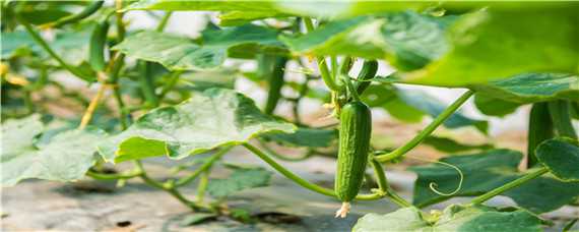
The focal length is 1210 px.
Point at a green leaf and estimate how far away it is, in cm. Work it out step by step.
Position in the image: (192, 127)
Edges: (99, 146), (292, 125)
Apparent size = sqrt((292 - 99)^2 + (146 - 125)^2) = 194 px
Physical size ≈ 19.6 cm
Depth = focal length * physical size / apparent size = 1210 * 19.6 / 194 = 122.2 cm
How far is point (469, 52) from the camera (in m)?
0.824
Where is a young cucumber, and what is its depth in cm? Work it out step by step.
Position in the image: (351, 152)
Edges: (343, 217), (359, 102)
Apparent size = sqrt((359 - 343)^2 + (217 - 102)^2) = 116 px
Physical size ≈ 10.6 cm
Depth = focal length * physical size / apparent size = 1210 * 10.6 / 116 = 110.6 cm
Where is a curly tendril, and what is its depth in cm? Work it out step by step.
Position in the image: (435, 185)
Edges: (408, 157), (459, 189)
Apparent size = sqrt((459 - 408)^2 + (189 - 157)^2) = 60 px
Physical size ≈ 6.7 cm
Depth = focal length * physical size / apparent size = 1210 * 6.7 / 60 = 135.1 cm
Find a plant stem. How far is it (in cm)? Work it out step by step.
Position in the image: (300, 179)
Edges: (243, 146), (381, 197)
Apparent size = sqrt((381 - 243)^2 + (197 - 146)^2) = 147 px
Physical size ≈ 14.8 cm
Depth = focal length * physical size / apparent size = 1210 * 14.8 / 147 = 121.8 cm
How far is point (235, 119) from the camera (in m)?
1.235
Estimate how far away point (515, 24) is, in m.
0.813
